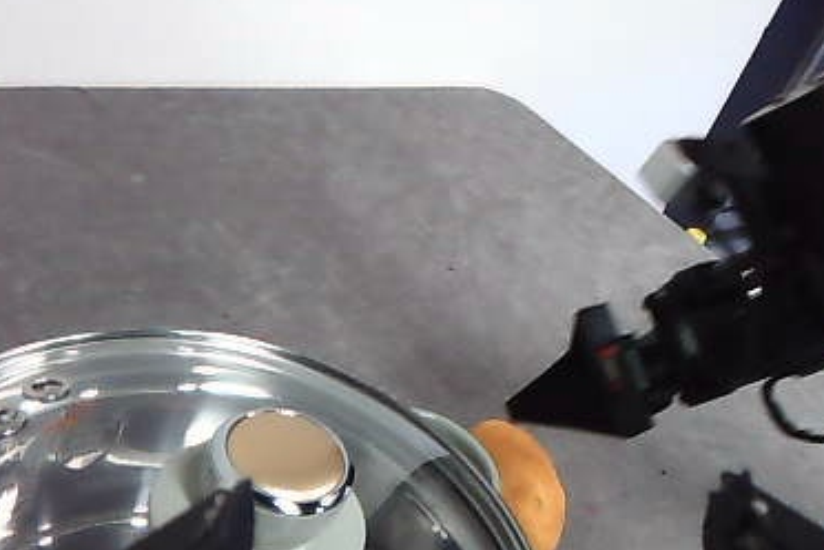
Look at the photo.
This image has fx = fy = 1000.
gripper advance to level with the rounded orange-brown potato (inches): 13.6
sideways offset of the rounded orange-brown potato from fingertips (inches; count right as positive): 1.0
